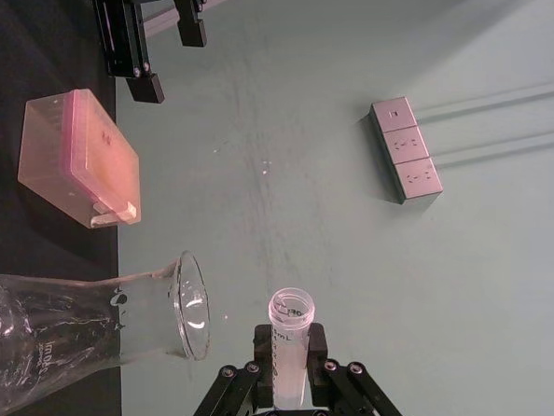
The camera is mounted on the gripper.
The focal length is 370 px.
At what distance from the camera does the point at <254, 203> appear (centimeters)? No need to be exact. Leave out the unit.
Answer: 83
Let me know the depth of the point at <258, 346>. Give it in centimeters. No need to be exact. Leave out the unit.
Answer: 15
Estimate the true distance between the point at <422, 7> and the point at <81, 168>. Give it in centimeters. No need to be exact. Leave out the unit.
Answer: 106
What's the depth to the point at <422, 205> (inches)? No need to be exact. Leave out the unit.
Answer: 32
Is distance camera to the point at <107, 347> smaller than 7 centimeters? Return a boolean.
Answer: false
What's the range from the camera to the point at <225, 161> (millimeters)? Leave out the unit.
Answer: 872
